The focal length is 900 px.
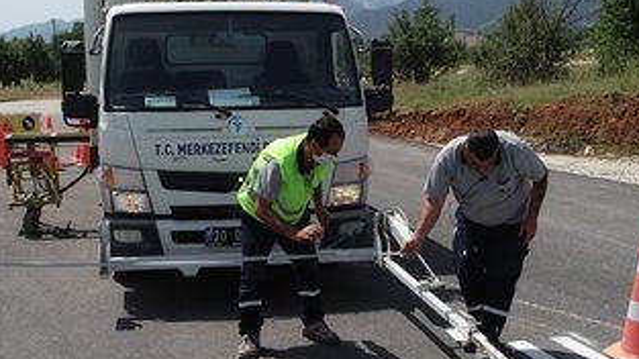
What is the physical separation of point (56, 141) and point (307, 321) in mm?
5180

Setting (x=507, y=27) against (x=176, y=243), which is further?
(x=507, y=27)

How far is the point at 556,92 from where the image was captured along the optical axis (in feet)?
77.6

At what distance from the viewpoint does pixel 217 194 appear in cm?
680

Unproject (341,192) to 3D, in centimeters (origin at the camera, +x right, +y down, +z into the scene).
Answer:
(17, 11, 697)

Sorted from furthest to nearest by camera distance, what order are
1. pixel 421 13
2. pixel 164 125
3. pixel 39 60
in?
pixel 39 60
pixel 421 13
pixel 164 125

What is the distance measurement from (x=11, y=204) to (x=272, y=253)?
4529 mm

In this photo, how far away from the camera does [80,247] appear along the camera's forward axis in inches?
367

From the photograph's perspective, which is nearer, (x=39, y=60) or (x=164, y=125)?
(x=164, y=125)

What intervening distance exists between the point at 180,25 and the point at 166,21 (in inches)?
4.8

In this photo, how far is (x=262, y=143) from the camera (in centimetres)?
686

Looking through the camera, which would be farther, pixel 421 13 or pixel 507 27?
pixel 421 13

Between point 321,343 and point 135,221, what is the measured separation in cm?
178

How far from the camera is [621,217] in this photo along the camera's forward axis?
10.9 m

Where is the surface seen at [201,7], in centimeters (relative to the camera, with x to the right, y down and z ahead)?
(-98, -141, 738)

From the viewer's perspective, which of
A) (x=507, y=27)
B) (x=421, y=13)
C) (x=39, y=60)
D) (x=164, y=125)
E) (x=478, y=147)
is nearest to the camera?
(x=478, y=147)

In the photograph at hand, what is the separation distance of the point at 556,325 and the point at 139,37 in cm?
393

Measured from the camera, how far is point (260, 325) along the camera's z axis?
588cm

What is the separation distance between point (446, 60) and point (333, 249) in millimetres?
35195

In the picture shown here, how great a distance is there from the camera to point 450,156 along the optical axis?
5.52 meters

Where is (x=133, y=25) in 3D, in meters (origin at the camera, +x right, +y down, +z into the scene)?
(-1.51, -1.25, 7.27)

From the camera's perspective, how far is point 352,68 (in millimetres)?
7458

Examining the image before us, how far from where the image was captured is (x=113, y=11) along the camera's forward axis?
24.0 feet
